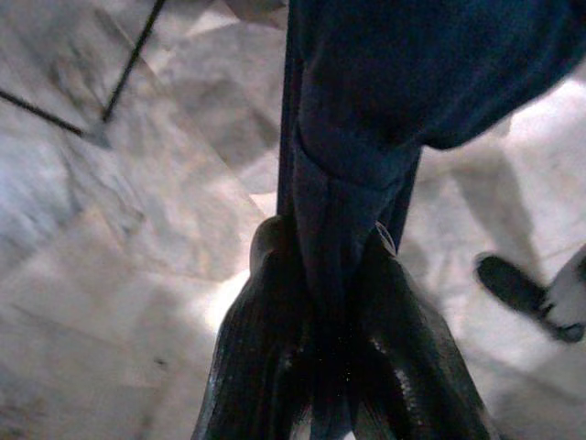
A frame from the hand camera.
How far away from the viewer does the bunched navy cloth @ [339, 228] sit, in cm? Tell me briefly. From the viewpoint of this photo, the bunched navy cloth @ [339, 228] is 6.3 centimeters away.
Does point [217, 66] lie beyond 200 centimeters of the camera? No.
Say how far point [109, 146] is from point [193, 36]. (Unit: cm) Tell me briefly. Straight-line distance, point [109, 146] to point [193, 36]: 33.4 centimeters.
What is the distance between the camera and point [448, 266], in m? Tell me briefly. Point [448, 266] sits 0.679 meters from the camera.
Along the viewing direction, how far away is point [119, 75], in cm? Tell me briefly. The distance between the lens and point [119, 75] is 91.8 centimeters.
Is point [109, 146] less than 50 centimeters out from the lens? No.
